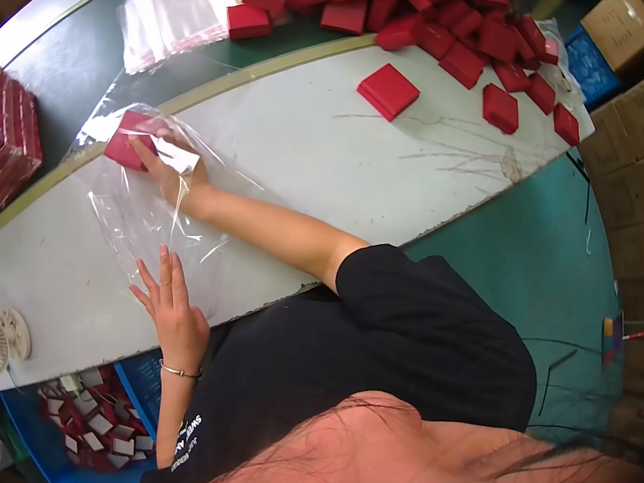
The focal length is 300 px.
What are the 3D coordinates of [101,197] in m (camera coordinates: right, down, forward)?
(-0.376, -0.075, 0.404)

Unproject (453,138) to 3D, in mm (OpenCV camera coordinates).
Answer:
(279, -208, 546)

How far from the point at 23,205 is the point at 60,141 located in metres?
0.188

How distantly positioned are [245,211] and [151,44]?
49.4 centimetres

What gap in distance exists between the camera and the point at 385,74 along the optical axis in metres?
0.503

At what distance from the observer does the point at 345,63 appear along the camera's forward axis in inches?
20.75

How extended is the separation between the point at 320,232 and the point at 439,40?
556 mm

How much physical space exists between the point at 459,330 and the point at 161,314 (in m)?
0.354

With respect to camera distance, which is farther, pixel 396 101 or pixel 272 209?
pixel 396 101

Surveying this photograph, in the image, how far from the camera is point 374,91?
0.497 meters

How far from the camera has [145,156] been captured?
39.1cm

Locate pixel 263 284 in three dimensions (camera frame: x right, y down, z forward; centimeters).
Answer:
(-9.3, 6.9, 46.8)

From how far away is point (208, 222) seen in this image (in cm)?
41.4

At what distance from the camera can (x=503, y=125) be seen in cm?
54.6

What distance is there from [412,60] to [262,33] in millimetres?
333

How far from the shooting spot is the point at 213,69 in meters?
0.509

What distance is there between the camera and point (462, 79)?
1.833 feet

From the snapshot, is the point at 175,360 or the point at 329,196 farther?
the point at 329,196

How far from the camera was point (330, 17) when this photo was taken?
50.4cm

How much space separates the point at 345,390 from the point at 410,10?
2.258 ft
